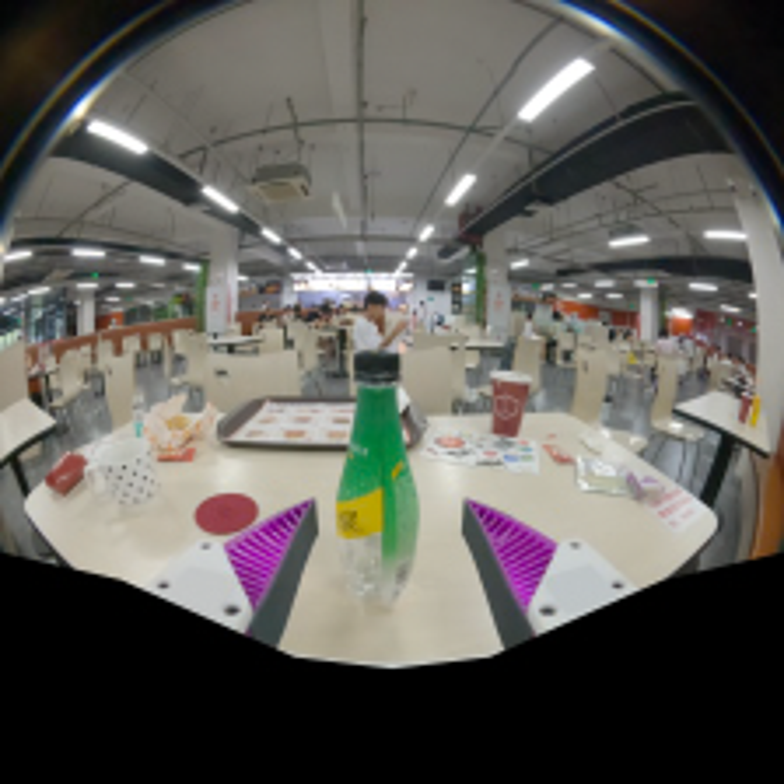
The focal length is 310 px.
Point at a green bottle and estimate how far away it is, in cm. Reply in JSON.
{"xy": [376, 491], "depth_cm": 17.7}
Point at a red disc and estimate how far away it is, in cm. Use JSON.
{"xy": [229, 512], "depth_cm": 32.1}
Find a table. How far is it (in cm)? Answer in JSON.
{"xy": [582, 519], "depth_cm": 31.7}
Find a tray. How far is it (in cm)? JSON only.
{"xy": [292, 425], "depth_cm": 62.7}
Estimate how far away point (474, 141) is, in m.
2.859
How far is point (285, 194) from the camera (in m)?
3.460
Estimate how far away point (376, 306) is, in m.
2.701
